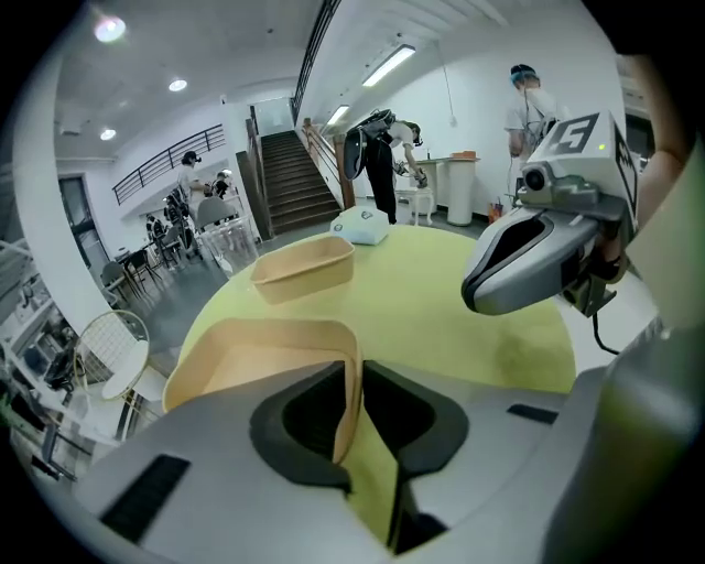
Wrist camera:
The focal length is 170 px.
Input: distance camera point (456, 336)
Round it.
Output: 15 cm.
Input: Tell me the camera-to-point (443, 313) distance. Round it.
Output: 18 cm.
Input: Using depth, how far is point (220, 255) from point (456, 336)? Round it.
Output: 35 cm.
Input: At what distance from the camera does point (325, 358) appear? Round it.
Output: 15 cm.
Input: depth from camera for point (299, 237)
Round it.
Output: 222 cm.
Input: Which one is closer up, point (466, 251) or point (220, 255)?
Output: Point (220, 255).
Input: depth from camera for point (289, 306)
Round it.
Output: 23 cm.
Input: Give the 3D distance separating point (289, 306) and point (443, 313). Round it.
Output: 21 cm.
